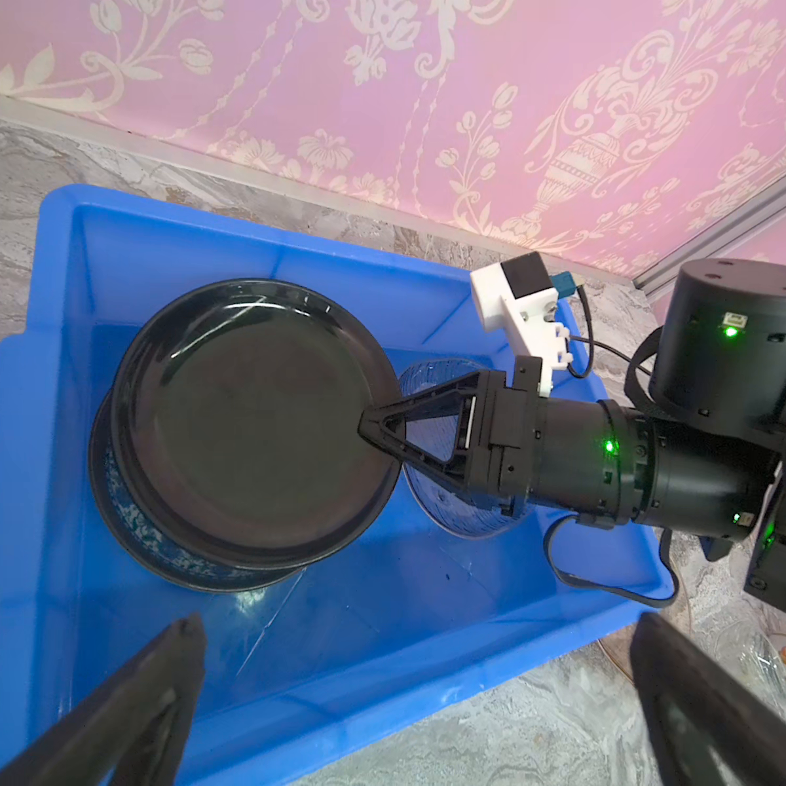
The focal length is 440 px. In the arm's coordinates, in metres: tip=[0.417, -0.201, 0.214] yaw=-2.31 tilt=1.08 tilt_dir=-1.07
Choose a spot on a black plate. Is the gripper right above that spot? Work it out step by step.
Black plate: at (243, 421)
Spot straight below the gripper: (224, 653)
Error right in the picture ≈ -0.021 m (measured parallel to the ground, though from here the point appears right of the landing spot)
Error up in the picture ≈ 0.104 m
Picture right, in the arm's axes = (cos(yaw), sin(yaw)) = (cos(-2.31), sin(-2.31)) = (-0.674, -0.739)
Picture up, in the arm's axes = (-sin(yaw), cos(yaw)) = (0.739, -0.674)
Move = error right × picture right + error up × picture up = -0.021 × (-0.674, -0.739) + 0.104 × (0.739, -0.674) = (0.091, -0.055) m
Goal = tip + move = (0.417, -0.201) + (0.091, -0.055) = (0.508, -0.256) m
Length of the move = √(0.091² + (-0.055)²) = 0.106 m
Lined up (within 0.02 m)? 0.106 ≥ 0.02, so no
